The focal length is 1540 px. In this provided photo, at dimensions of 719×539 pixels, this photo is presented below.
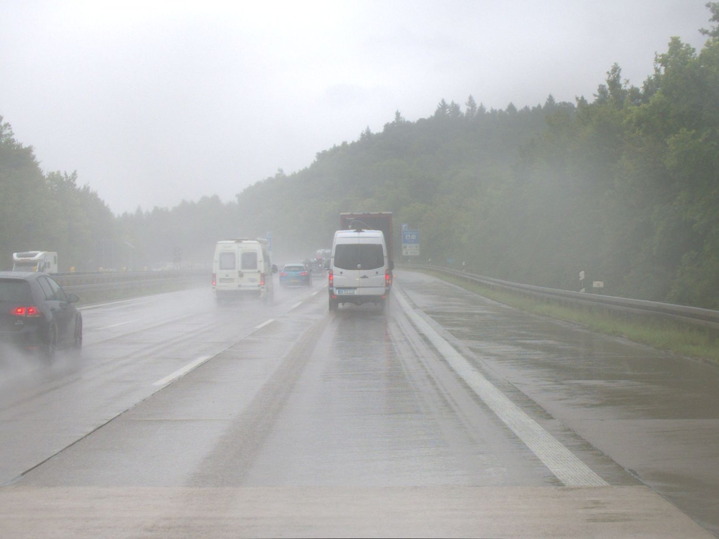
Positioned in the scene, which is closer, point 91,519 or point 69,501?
point 91,519

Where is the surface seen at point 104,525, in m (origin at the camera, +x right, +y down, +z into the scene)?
(-1.46, 1.45, 8.79)

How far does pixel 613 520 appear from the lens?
9.08 meters

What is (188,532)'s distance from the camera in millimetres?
8564

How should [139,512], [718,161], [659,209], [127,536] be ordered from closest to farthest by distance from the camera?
[127,536], [139,512], [718,161], [659,209]

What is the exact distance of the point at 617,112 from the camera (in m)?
65.3

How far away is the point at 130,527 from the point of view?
8.58m

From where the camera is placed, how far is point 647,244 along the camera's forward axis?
186 feet

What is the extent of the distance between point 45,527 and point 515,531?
265cm

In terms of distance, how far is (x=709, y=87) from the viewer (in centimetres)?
4536

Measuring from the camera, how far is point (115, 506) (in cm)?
941

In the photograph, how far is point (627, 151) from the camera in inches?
2484

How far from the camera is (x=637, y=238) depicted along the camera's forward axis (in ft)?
192

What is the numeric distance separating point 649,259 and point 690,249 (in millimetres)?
2690

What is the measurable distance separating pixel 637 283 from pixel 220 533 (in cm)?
4558

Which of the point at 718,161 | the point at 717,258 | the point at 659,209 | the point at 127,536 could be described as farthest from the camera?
the point at 659,209

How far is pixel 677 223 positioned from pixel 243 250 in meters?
15.8

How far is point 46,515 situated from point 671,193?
4296cm

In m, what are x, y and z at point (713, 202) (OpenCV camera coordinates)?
(10.08, -1.88, 43.76)

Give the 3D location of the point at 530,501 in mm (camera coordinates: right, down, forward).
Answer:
(1070, 1444, 9639)

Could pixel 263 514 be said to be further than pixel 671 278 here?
No

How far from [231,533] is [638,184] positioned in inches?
1904

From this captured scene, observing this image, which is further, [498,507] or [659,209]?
[659,209]
